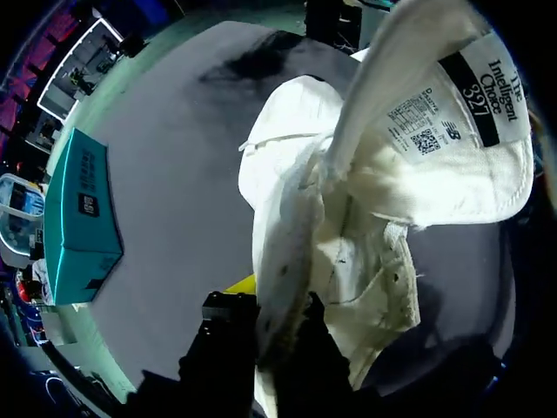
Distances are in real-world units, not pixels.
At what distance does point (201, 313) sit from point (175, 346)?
4.15 inches

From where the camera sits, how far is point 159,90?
0.36 metres

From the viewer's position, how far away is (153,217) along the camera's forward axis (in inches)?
10.67

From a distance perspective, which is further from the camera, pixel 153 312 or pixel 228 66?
pixel 228 66

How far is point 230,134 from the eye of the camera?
271 mm

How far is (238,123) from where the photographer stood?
27.3 cm

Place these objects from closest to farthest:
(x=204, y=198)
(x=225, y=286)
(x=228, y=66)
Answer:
(x=225, y=286) < (x=204, y=198) < (x=228, y=66)

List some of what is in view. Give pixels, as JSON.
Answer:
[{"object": "tongue", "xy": [435, 122]}]

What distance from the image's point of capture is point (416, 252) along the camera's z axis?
18.4cm

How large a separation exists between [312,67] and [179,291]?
45.9cm

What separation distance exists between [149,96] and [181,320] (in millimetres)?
561

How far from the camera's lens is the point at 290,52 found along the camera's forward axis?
0.974 feet

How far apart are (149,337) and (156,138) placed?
406 millimetres

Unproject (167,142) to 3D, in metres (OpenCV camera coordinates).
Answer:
(-0.203, -0.128, 0.300)

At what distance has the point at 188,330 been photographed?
221 mm

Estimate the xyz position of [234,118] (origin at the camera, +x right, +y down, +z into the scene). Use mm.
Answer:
(-62, -149, 277)

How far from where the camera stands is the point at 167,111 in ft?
1.07

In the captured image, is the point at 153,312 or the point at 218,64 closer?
the point at 153,312
